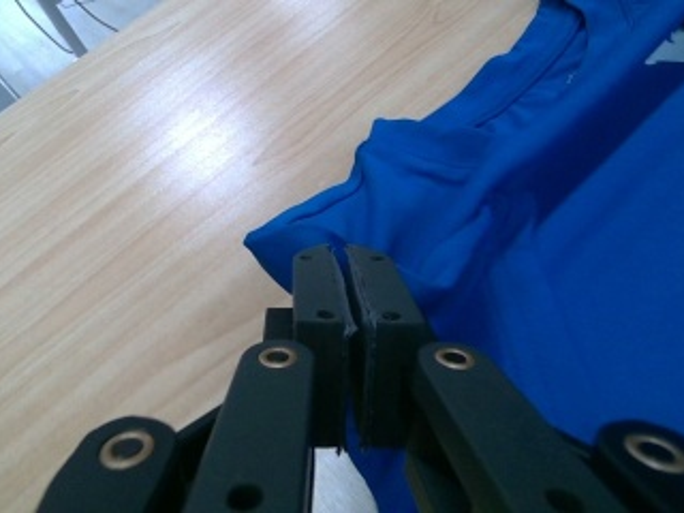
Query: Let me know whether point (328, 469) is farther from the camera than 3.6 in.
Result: yes
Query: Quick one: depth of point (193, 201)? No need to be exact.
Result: About 0.21 m.
